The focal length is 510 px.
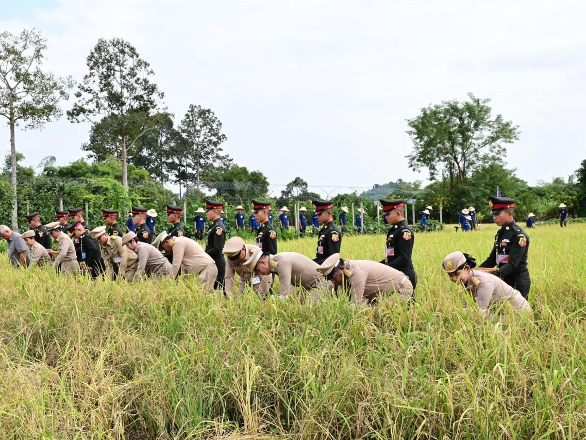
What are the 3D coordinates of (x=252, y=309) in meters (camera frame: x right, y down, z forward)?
(-0.32, 0.70, 3.99)

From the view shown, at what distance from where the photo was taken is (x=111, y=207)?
51.3ft

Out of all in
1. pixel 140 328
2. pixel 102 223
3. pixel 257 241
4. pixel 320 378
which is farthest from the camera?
pixel 102 223

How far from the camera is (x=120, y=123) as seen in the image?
2737 centimetres

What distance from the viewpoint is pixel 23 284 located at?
18.1 ft

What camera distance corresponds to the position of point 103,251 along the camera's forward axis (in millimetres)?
7785

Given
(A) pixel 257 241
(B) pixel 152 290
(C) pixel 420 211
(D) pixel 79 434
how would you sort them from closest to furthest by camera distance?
(D) pixel 79 434 → (B) pixel 152 290 → (A) pixel 257 241 → (C) pixel 420 211

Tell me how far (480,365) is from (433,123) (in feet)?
134

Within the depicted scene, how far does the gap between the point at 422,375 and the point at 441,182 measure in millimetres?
41089

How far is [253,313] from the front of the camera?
156 inches

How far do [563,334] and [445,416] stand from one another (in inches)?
42.6

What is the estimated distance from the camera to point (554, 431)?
2.28 meters

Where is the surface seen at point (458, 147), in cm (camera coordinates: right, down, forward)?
(1320, -580, 4100)

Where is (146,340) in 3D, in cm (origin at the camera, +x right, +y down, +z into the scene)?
(-105, 86, 362)

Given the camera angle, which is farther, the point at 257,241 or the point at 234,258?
the point at 257,241

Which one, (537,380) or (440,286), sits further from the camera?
(440,286)

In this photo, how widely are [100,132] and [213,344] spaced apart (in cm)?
2743

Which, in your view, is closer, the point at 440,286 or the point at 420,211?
the point at 440,286

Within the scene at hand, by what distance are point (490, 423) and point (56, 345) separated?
305cm

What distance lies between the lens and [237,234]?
1694 centimetres

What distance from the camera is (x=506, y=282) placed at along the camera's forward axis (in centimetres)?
474

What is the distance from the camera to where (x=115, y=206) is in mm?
15710

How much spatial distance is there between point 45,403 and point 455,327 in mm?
2551
